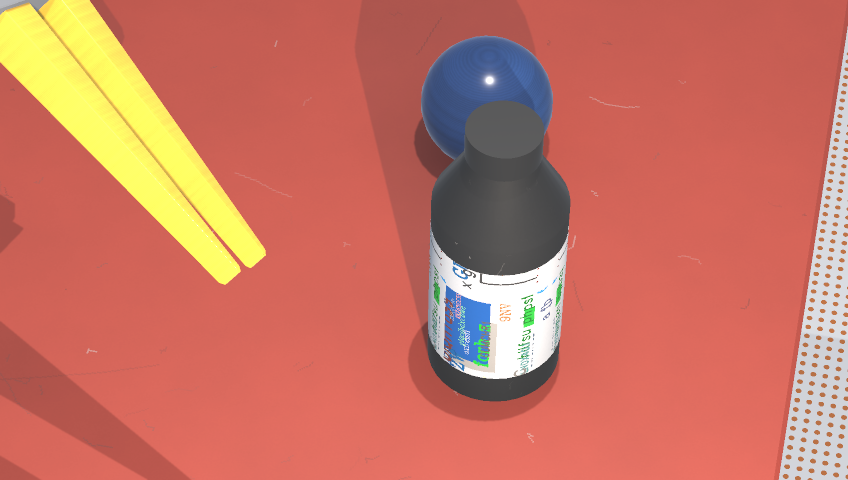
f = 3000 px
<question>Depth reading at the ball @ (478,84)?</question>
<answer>That's 1.26 m.</answer>
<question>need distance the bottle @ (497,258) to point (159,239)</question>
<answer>Around 0.19 m.</answer>
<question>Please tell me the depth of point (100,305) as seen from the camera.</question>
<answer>It's roughly 1.25 m from the lens.</answer>
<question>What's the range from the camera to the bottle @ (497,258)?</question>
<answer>That's 1.15 m.</answer>
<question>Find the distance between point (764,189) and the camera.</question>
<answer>It's roughly 1.30 m from the lens.</answer>
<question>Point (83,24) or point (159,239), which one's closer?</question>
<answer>Looks like point (83,24).</answer>
